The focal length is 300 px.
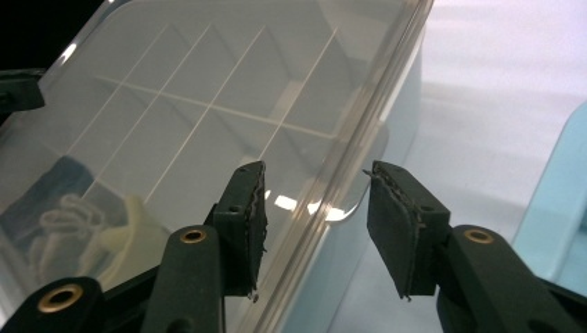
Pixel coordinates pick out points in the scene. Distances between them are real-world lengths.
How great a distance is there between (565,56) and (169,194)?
25.7cm

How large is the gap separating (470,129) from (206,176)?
17.1 centimetres

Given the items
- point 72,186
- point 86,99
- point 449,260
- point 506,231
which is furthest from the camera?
point 86,99

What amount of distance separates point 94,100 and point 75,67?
50 millimetres

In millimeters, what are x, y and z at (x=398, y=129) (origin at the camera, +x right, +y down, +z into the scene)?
(51, -18, 145)

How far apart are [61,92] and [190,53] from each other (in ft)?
0.450

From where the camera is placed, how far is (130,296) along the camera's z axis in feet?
0.203

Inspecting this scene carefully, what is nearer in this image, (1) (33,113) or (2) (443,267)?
(2) (443,267)

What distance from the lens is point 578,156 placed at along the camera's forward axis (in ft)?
0.271

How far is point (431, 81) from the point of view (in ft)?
0.686

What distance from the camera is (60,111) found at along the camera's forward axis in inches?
10.80

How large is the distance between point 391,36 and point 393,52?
1.1 cm

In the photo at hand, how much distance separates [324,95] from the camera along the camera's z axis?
18.7 cm

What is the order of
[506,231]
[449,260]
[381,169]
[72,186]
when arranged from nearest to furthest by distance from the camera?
[449,260] → [381,169] → [506,231] → [72,186]

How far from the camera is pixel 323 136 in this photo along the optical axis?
0.156 metres

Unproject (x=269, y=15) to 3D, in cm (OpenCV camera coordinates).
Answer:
(-1.7, -10.7, 21.3)

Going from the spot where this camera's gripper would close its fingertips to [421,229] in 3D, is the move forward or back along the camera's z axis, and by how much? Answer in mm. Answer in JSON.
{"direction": "back", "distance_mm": 43}

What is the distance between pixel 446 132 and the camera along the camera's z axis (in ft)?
0.616

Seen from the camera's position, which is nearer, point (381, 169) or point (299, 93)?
point (381, 169)

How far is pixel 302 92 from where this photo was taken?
0.176 meters

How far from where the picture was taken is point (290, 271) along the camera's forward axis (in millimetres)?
103

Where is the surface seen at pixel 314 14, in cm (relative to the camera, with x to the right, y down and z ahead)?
(1.4, -9.7, 19.2)

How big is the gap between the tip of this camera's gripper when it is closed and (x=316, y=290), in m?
0.041

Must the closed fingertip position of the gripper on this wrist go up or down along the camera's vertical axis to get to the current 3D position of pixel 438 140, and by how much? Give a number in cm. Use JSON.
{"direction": "up", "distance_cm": 2.2}

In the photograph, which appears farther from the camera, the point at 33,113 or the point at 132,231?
the point at 33,113

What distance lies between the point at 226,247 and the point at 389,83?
3.64 inches

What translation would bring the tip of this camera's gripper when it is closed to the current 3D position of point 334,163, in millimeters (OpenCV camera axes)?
(7, -8, 3)
